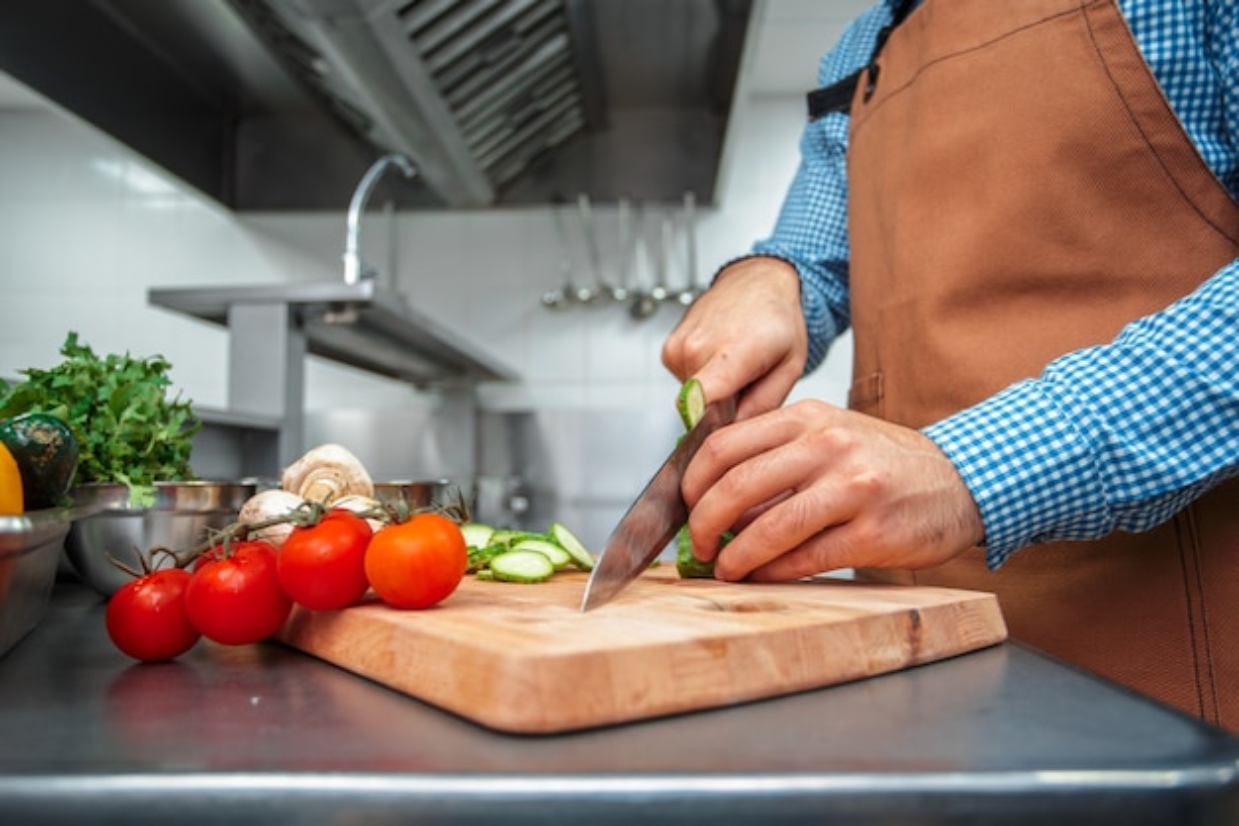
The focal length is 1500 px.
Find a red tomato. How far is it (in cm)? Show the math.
Pixel: (238, 595)
Edge pixels: (202, 634), (274, 547)
Span in the image = sqrt((274 - 202)**2 + (634 - 547)**2) = 113 px
Physical span ~ 6.5 cm
Depth = focal length * physical span / span in the image = 1500 * 6.5 / 113 = 86.3 cm
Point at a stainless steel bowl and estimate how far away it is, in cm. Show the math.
Pixel: (145, 525)
Edge pixels: (66, 551), (256, 488)
Span in the image = sqrt((256 - 66)**2 + (551 - 488)**2) = 200 px
Physical span ~ 13.7 cm
Depth = focal length * physical span / span in the image = 1500 * 13.7 / 200 = 102.8 cm
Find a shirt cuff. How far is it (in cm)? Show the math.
Pixel: (1026, 470)
Edge pixels: (974, 407), (1079, 537)
Span in the image = sqrt((1079 - 974)**2 + (537 - 407)**2) = 167 px
Physical span ~ 10.7 cm
Depth = focal length * physical span / span in the image = 1500 * 10.7 / 167 = 96.1 cm
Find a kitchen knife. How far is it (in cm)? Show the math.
Pixel: (652, 516)
Edge pixels: (582, 611), (727, 399)
Span in the image = sqrt((727 - 582)**2 + (611 - 399)**2) = 257 px
Physical span ~ 17.5 cm
Depth = focal length * physical span / span in the image = 1500 * 17.5 / 257 = 102.1 cm
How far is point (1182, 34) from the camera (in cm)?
105.8
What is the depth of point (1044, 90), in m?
1.13
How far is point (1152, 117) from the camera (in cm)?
106.8
